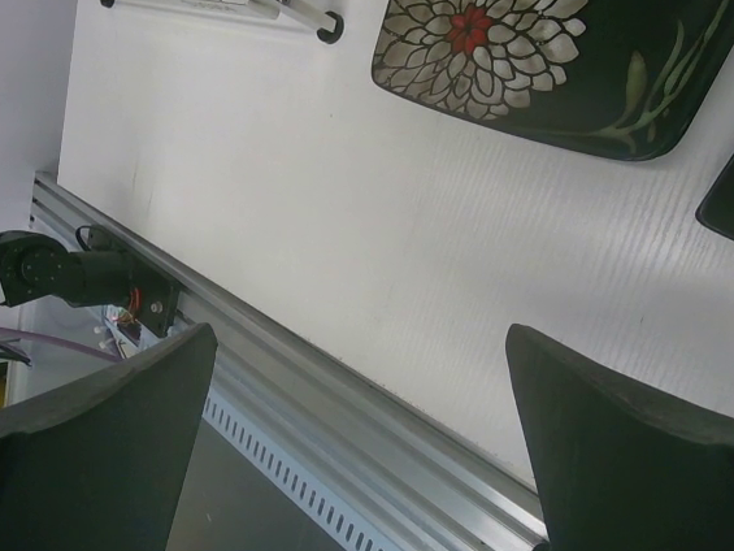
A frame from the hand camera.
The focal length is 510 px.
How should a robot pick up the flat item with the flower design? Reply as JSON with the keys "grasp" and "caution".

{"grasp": "grip it by the rim and keep it level while lifting", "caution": "move slowly and avoid scraping the painted surface"}

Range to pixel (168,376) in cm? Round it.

12 centimeters

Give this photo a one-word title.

Workbench

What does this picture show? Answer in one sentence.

A gripper's two dark fingers hang over a white table edged with metal rails, with a dark flower-patterned plate or tray at the top and a black jointed device mounted on the left.

